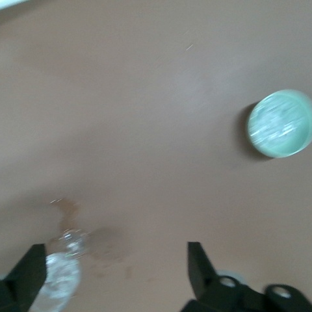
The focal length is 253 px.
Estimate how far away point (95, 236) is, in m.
0.588
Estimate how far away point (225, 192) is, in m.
0.581
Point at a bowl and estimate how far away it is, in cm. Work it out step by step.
Pixel: (309, 140)
Edges: (268, 95), (297, 152)
Span in the image = sqrt((297 - 268)^2 + (152 - 95)^2) = 64 px
True span: about 13.4 cm
Depth = focal length * true span / span in the image = 253 * 13.4 / 64 = 53.0 cm
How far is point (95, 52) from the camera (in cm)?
55.7
